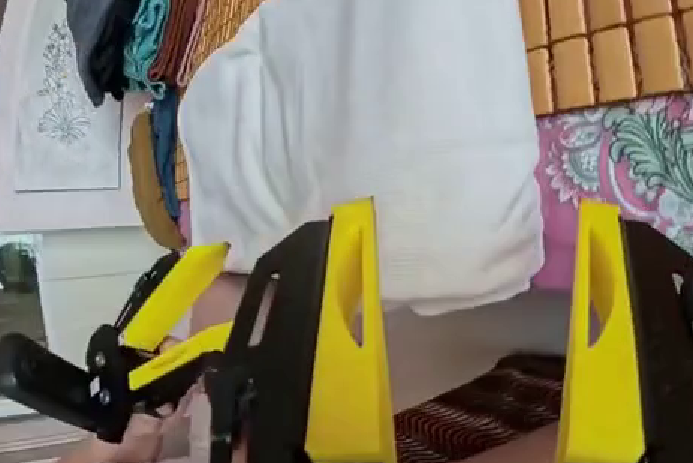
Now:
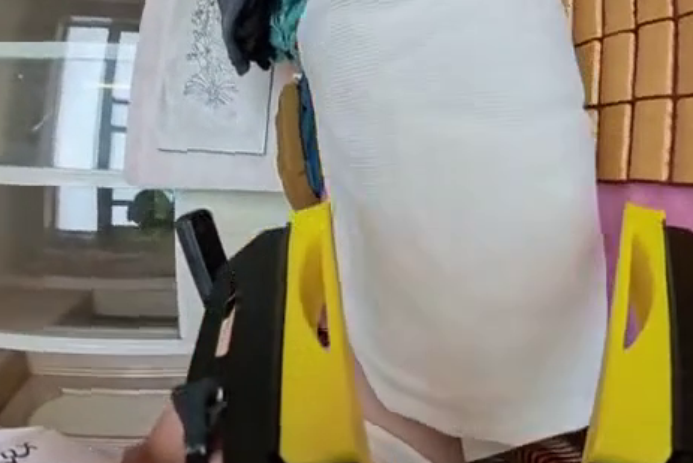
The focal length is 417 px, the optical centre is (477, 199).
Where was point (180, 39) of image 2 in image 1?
[32, 75]
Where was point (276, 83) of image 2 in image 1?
[126, 114]
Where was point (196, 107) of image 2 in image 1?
[51, 144]
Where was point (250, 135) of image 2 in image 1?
[104, 170]
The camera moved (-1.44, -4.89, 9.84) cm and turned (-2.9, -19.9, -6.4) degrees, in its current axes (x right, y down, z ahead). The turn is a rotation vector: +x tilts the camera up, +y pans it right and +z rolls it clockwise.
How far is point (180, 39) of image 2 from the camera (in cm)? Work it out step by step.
Same point in image 1: (32, 75)
Lens distortion: too large to triangulate
Estimated depth ~ 98.0 cm
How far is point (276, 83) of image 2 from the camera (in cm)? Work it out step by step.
Same point in image 1: (126, 114)
Lens distortion: too large to triangulate
Estimated depth ~ 112.1 cm
